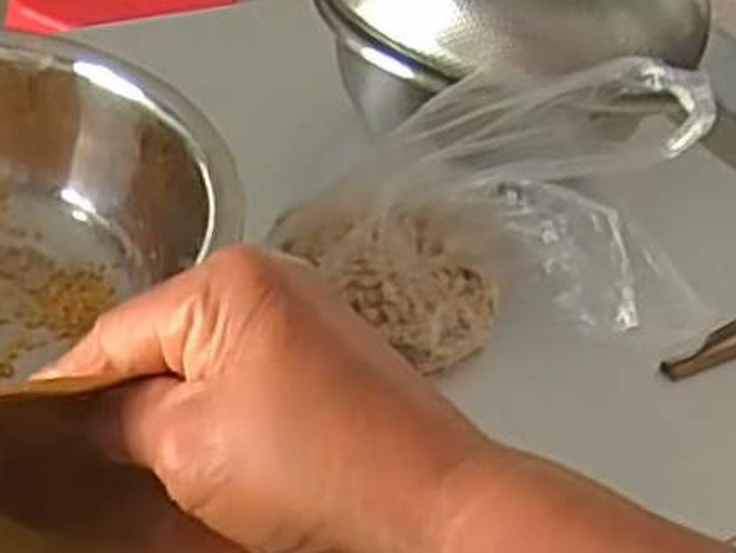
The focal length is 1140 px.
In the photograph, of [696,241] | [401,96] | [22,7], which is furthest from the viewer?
[22,7]

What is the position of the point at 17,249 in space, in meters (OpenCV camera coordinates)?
(-0.225, -0.017, 0.727)

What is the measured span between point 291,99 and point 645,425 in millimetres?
398

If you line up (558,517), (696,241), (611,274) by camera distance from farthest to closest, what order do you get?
(696,241) → (611,274) → (558,517)

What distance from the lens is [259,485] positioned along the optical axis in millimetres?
258

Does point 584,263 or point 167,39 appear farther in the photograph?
point 167,39

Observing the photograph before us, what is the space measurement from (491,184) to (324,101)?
0.918ft

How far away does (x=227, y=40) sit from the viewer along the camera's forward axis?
3.134 ft

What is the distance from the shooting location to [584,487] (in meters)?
0.26

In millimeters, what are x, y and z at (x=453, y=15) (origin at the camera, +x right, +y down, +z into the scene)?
(56, -172, 760)

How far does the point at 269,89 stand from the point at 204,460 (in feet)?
2.39

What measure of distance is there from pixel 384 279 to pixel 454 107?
0.12 meters

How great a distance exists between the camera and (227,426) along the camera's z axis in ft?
0.85

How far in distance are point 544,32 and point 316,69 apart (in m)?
0.24

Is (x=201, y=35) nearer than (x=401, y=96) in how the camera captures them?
No

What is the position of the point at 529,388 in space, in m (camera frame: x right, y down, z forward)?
(0.115, 0.079, 0.814)

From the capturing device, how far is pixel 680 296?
726 millimetres

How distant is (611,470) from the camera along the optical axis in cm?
80.0

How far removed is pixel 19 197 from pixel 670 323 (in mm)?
424

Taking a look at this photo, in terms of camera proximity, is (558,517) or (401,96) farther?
(401,96)

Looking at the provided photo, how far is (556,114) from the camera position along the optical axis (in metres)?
0.73

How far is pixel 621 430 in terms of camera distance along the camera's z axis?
0.78 meters

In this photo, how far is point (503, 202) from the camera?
2.321 feet
